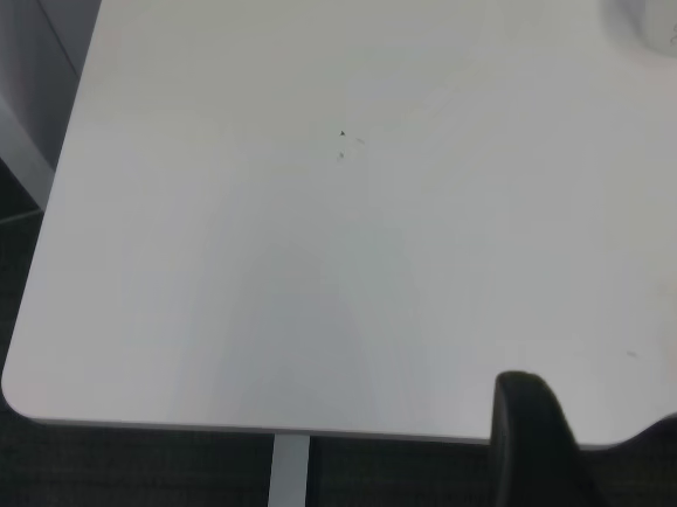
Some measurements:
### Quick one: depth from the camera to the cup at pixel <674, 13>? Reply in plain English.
The cup at pixel <674, 13> sits 0.565 meters from the camera.

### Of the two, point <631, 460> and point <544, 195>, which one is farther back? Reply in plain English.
Between point <631, 460> and point <544, 195>, the more distant from the lens is point <631, 460>.

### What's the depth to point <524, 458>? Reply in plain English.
Point <524, 458> is at a depth of 0.093 meters.

